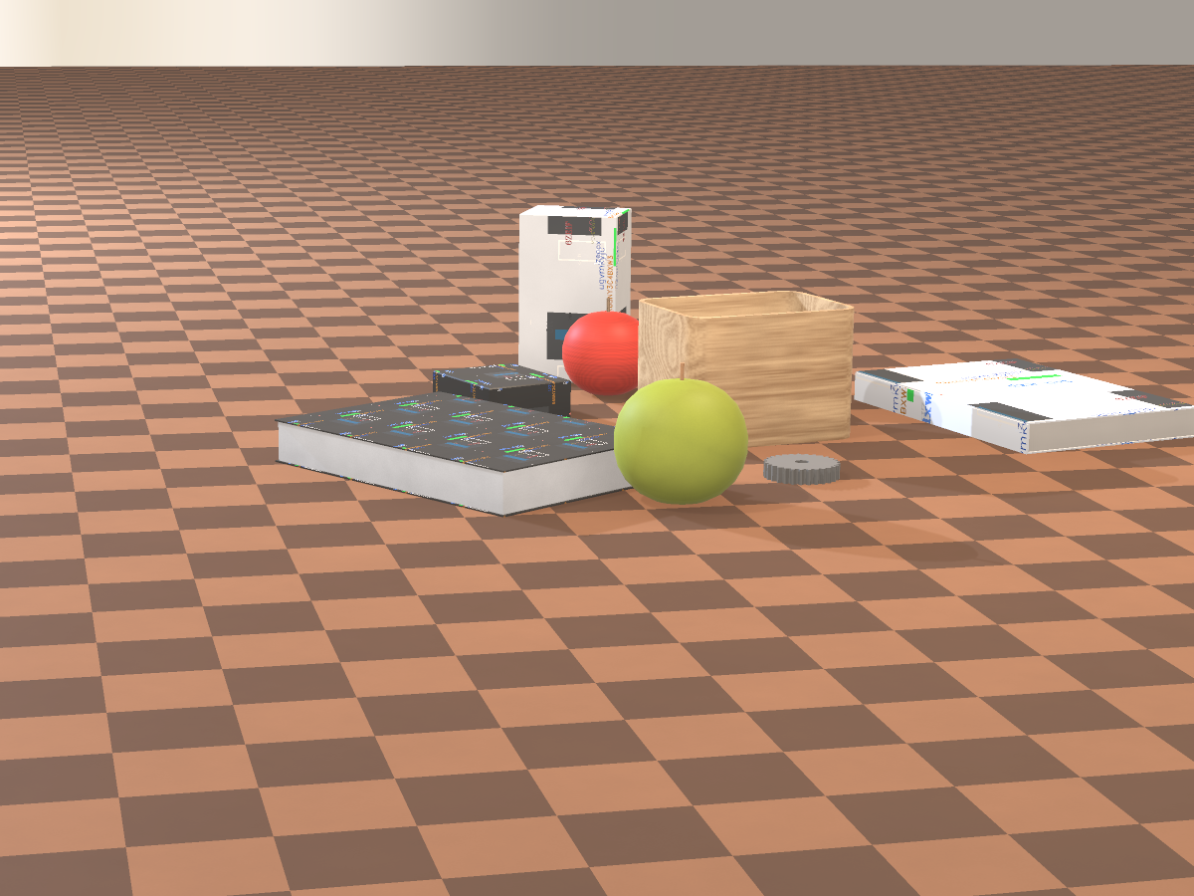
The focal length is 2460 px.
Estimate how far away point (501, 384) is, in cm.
169.3
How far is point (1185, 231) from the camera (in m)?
2.868
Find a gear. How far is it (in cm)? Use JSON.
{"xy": [801, 469], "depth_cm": 152.7}
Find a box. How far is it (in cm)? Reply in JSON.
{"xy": [568, 276], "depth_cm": 184.7}
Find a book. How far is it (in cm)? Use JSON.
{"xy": [1025, 405], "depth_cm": 168.2}
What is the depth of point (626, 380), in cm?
179.0
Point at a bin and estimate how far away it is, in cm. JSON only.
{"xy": [758, 357], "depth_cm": 162.8}
